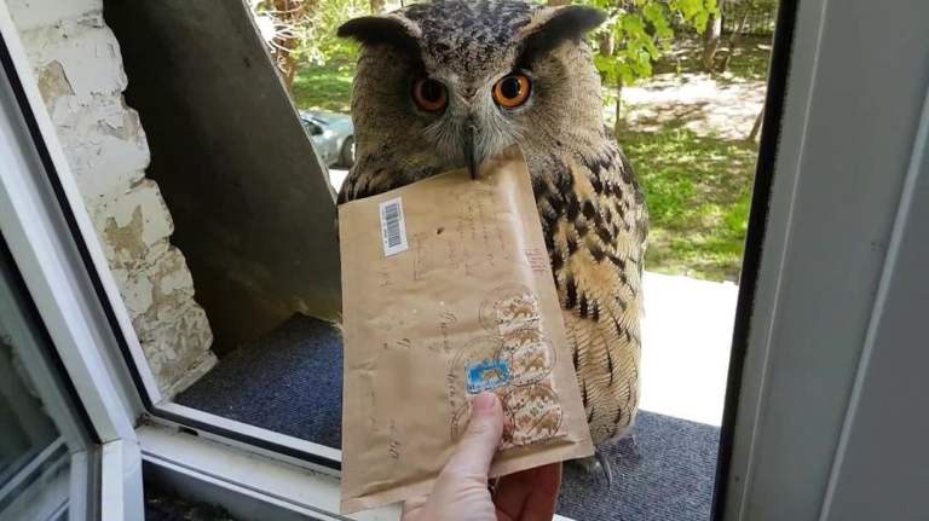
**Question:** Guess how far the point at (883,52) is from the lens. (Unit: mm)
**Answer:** Somewhere near 531 millimetres.

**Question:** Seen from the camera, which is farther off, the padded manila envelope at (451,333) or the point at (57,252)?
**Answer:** The farther one is the point at (57,252).

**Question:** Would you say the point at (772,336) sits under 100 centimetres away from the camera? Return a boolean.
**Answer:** true

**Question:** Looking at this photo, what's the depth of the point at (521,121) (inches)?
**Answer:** The depth is 32.7 inches.

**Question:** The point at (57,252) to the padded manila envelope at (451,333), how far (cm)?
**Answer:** About 52.2 centimetres.

